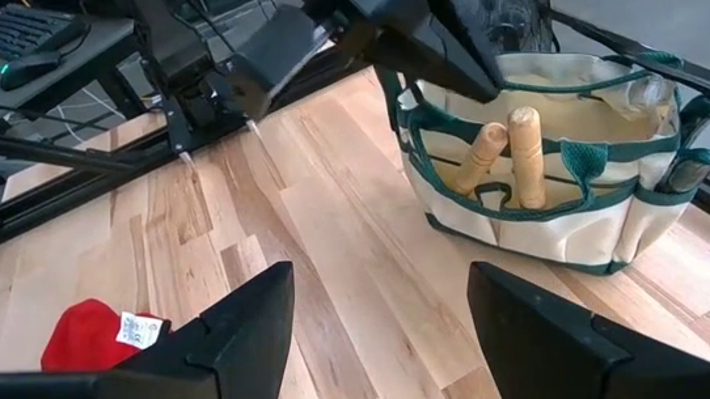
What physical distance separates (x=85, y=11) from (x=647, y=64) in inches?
46.65

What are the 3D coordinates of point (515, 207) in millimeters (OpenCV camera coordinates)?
(111, 6, 295)

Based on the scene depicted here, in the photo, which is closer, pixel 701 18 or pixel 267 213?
pixel 267 213

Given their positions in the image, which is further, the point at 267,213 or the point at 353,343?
the point at 267,213

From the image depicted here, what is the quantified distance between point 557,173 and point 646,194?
0.057 m

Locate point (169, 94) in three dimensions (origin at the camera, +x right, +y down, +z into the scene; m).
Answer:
(-0.253, -0.143, 0.573)

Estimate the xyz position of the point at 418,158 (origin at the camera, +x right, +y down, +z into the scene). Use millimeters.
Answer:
(49, -31, 330)

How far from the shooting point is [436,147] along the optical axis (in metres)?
0.312

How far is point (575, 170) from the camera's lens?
257mm

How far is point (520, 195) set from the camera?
28.5 cm

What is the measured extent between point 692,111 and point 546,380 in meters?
0.255

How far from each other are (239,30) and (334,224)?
122.19 inches

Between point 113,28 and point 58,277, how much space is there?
68.0 cm

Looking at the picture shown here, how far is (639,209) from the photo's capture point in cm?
27.9

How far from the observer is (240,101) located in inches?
6.97

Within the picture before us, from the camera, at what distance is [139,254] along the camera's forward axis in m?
0.508

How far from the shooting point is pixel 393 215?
0.452 metres

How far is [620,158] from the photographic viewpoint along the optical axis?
25.0 centimetres

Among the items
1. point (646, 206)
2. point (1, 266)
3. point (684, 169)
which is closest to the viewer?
point (684, 169)

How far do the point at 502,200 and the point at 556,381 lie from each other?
0.240m

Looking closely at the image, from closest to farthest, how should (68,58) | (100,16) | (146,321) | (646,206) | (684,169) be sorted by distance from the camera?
1. (684,169)
2. (646,206)
3. (146,321)
4. (68,58)
5. (100,16)

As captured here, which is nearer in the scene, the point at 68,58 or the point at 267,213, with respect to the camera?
the point at 267,213

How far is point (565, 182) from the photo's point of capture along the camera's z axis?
0.886 ft
